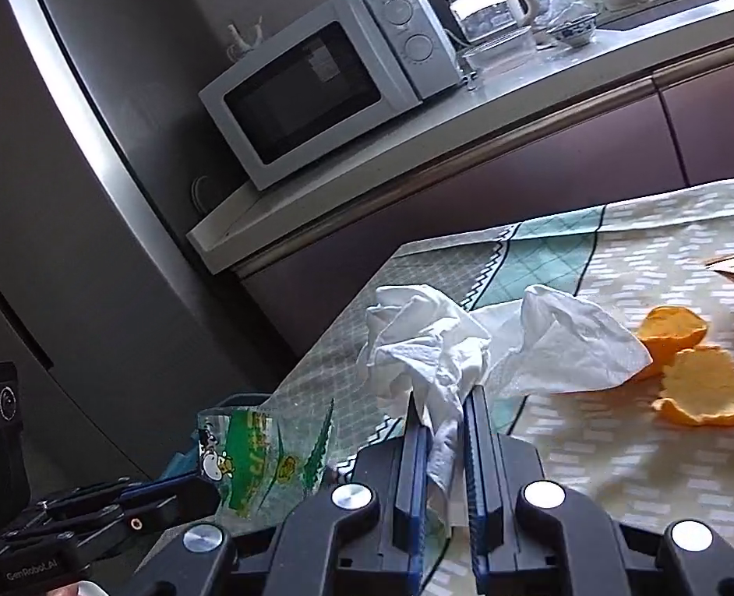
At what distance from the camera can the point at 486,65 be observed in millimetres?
768

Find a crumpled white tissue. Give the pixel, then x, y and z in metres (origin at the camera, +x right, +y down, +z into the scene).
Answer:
(439, 349), at (0.018, 0.013, 0.117)

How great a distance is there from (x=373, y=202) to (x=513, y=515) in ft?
2.08

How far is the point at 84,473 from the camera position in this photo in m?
1.16

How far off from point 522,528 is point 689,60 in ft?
2.23

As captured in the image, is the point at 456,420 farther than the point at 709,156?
No

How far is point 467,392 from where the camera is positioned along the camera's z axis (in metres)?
0.11

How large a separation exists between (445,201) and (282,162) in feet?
1.24

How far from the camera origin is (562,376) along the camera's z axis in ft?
0.42

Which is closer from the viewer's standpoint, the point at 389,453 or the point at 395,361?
the point at 389,453

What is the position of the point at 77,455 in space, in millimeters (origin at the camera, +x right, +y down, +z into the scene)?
(-822, 431, 1106)

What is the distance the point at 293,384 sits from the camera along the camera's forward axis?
42.3 cm

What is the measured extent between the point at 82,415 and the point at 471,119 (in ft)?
3.44

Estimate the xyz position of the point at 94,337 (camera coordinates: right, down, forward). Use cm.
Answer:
(-53.1, 7.7, 81.8)

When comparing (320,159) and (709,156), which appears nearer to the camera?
(709,156)

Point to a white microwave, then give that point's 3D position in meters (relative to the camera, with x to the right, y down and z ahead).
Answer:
(329, 76), at (-0.075, -0.386, 0.778)

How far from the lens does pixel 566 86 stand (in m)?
0.54

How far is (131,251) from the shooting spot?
0.69 m

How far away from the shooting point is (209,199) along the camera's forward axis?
0.86 metres
